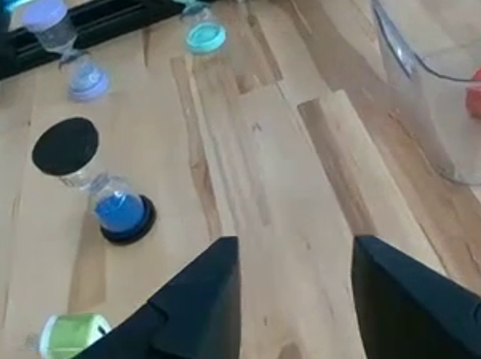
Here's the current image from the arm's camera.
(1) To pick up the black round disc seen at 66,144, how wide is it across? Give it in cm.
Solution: About 4.5 centimetres.
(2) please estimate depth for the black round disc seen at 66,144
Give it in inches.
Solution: About 13.5 inches.
